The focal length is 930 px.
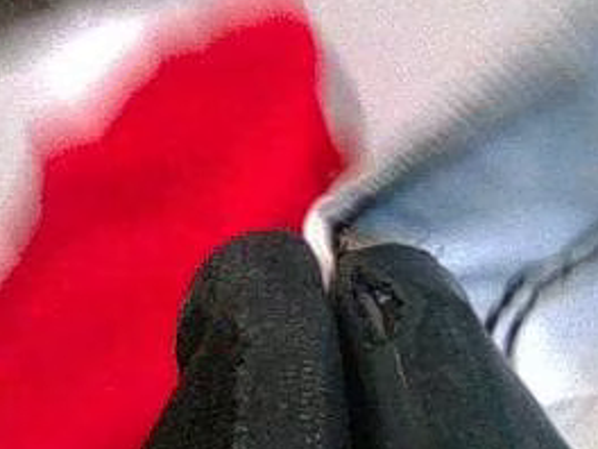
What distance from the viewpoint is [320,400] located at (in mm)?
67

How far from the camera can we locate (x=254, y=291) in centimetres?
7.8

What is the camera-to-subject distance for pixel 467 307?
3.18 inches

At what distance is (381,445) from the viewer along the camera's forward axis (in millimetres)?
65

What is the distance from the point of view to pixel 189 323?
81mm

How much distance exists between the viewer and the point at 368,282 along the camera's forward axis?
0.082 metres

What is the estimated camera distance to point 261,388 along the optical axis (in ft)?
0.219

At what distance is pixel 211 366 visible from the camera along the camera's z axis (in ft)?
0.230

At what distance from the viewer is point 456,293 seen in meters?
0.082
